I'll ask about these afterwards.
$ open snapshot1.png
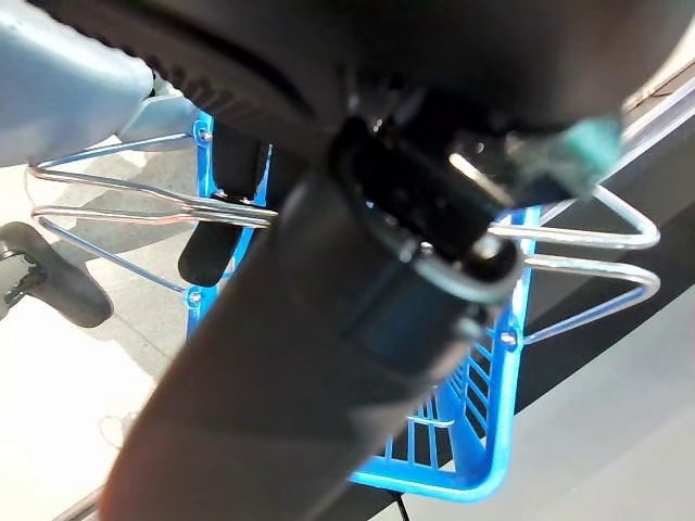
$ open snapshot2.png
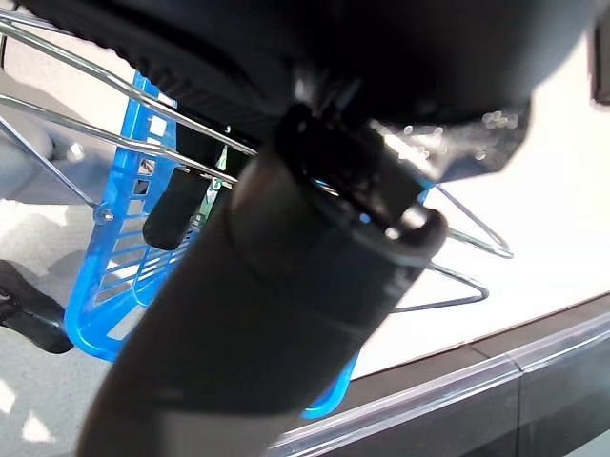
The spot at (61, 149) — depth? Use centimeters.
40.9 cm
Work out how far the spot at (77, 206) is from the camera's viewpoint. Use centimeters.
42.6 cm
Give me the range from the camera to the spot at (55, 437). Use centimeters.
45.2 cm
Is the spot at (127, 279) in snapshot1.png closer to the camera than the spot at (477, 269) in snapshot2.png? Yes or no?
Yes
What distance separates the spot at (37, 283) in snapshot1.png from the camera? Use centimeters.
44.1 cm
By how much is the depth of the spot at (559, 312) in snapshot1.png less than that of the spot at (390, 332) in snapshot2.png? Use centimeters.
10.4 cm
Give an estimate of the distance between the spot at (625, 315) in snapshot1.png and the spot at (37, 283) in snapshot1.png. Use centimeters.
84.4 cm
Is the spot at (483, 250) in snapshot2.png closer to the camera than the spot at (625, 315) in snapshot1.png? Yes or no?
No
